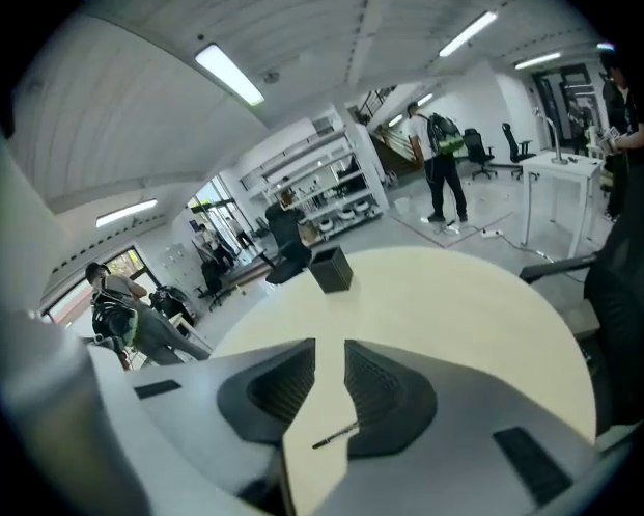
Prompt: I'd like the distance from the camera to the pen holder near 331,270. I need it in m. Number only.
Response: 0.449

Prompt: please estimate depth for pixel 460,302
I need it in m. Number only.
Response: 0.260

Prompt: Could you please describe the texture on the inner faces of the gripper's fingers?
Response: Ridged, with rows of fine grooves

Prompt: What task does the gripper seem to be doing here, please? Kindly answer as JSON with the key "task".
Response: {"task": "reaching to pick up a pen from the table"}

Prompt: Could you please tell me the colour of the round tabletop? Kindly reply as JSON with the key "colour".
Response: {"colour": "pale cream"}

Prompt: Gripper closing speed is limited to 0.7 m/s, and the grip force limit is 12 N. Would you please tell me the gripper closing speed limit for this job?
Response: 0.7 m/s

